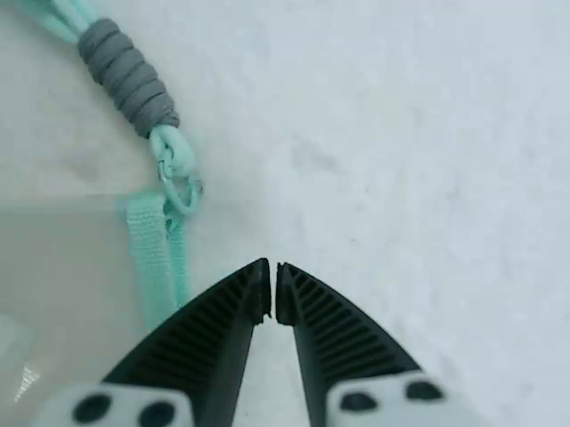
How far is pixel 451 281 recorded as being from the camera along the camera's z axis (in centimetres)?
16.7

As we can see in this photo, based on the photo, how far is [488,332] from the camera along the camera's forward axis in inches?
6.72

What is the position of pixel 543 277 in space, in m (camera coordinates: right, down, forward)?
(0.102, 0.026, 0.165)

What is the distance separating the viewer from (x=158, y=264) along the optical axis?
0.508 feet

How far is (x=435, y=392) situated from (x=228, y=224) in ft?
0.348

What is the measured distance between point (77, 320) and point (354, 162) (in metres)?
0.134

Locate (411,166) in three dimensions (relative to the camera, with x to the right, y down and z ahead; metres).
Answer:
(0.047, -0.018, 0.159)

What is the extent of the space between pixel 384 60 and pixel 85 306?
156mm

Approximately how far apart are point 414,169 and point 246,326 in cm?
9.0

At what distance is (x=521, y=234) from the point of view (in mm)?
162

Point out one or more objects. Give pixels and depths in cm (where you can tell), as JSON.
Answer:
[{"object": "grey wound collar", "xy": [126, 75], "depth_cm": 14.3}, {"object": "small metal ring", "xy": [180, 190]}]

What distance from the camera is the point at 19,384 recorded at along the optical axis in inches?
6.98

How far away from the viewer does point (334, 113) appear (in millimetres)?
155

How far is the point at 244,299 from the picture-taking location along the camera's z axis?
0.116 metres

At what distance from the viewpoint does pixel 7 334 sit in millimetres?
172
